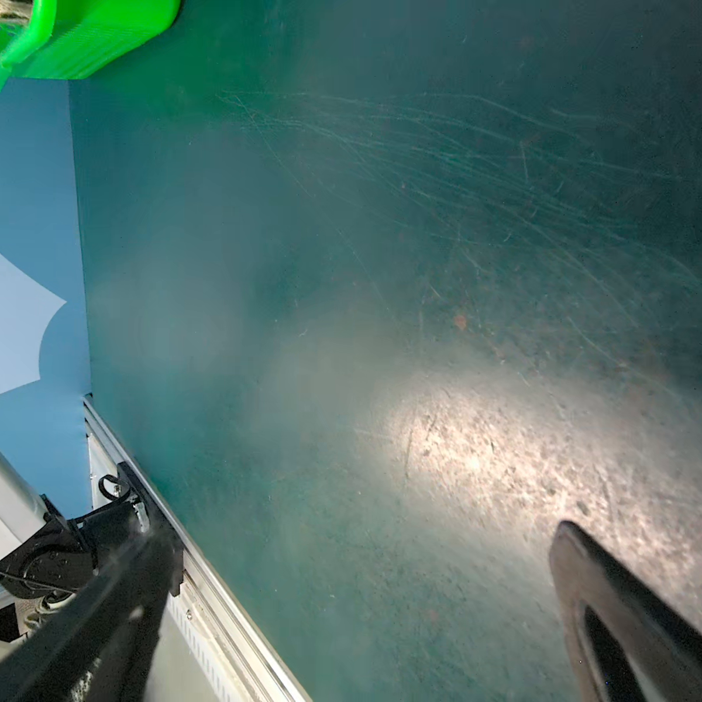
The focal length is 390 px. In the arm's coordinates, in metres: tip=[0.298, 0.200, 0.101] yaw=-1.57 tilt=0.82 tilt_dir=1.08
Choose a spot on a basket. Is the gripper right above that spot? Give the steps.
Basket: at (77, 35)
Spot straight below the gripper: (509, 449)
Offset right in the image ≈ -0.315 m
Offset up in the image ≈ 0.241 m
Image right, in the arm's axes = (cos(yaw), sin(yaw)) = (cos(-1.57), sin(-1.57)) = (0.001, -1.000)
Image up, in the arm's axes = (-sin(yaw), cos(yaw)) = (1.000, 0.001)
Move = offset right · image right + offset up · image up = -0.315 · (0.001, -1.000) + 0.241 · (1.000, 0.001) = (0.241, 0.315) m
New position = tip + move = (0.298, 0.200) + (0.241, 0.315) = (0.539, 0.515) m
Distance to move = √(0.241² + 0.315²) = 0.397 m
Lined up (within 0.02 m)? 0.397 ≥ 0.02, so no
